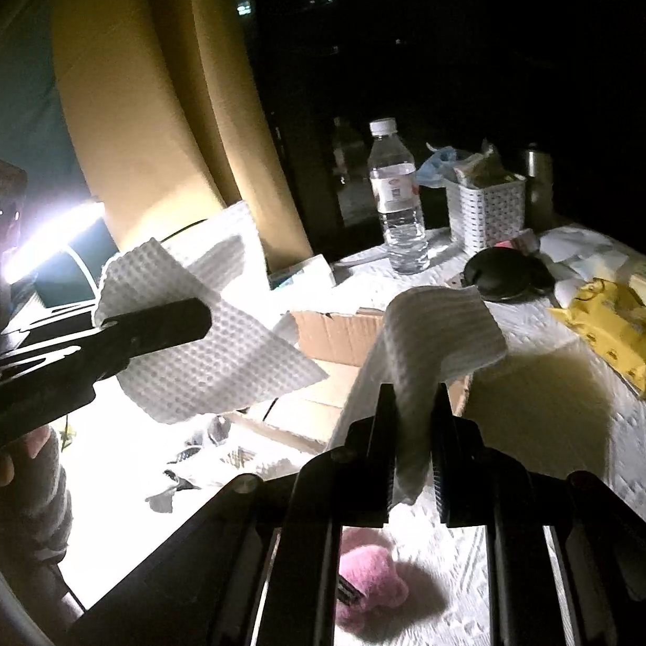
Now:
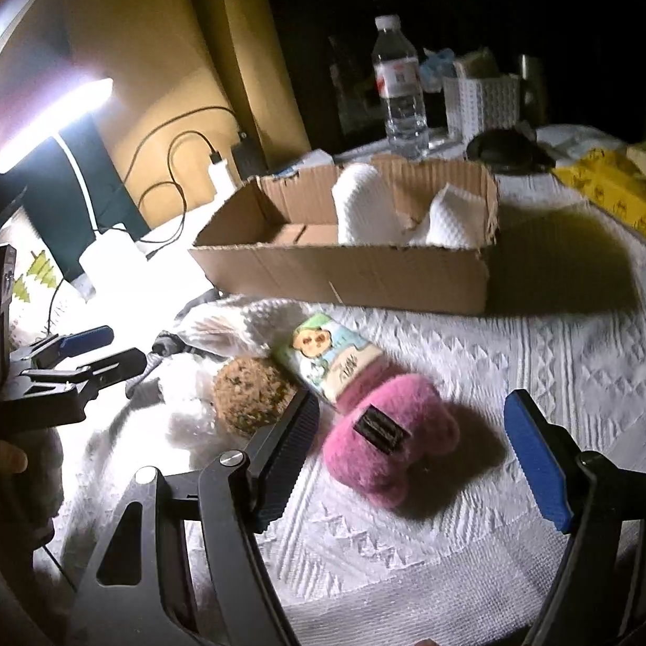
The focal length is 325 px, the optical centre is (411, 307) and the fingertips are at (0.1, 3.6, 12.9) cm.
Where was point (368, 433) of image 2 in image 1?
[334, 591]
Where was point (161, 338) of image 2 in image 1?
[171, 467]
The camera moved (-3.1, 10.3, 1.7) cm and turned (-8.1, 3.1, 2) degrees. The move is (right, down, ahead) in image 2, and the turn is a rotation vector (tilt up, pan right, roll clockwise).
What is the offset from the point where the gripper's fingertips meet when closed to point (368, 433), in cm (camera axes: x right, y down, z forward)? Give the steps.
Match in image 1: (334, 591)
Lens distortion: too large to triangulate
Estimated depth: about 15.1 cm
Right of the camera: about -2.1 cm
Down from the camera: about 6.2 cm
From the fingertips = (right, down, depth) - fingertips = (-2.1, 6.2, 15.1) - (0.1, 3.6, 12.9) = (-2.2, 2.6, 2.2) cm
If I closed now, would that point be between the fingertips? no
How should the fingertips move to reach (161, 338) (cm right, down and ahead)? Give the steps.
Match in image 1: (171, 467)
Lens distortion: too large to triangulate
Estimated depth: about 21.1 cm
Right of the camera: about -20.9 cm
Down from the camera: about 2.6 cm
From the fingertips = (right, down, depth) - fingertips = (-20.9, 2.6, 21.1) - (0.1, 3.6, 12.9) = (-21.0, -1.0, 8.2) cm
If I closed now, would that point be between the fingertips? no
